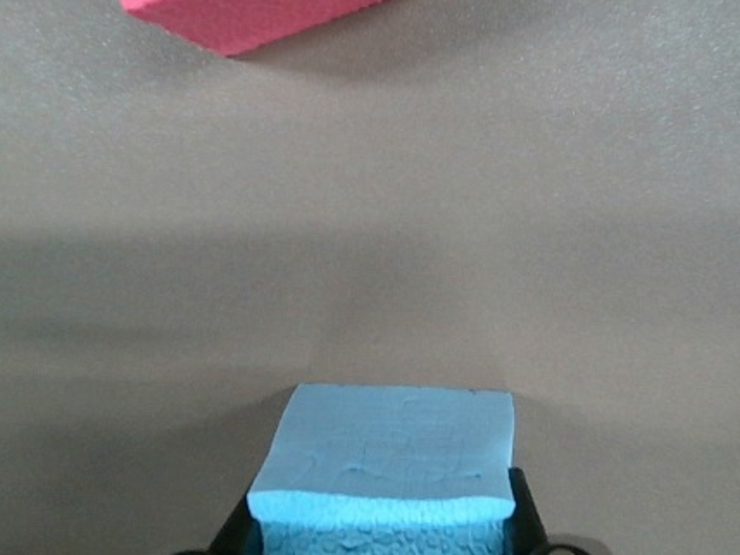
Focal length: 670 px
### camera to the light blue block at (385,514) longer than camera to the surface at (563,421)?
No.

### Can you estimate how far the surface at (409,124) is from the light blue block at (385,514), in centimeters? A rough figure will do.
10

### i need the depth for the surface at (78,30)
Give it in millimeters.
178

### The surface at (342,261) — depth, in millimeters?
180

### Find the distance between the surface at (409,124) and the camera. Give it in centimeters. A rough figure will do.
17

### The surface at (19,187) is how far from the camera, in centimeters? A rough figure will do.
19

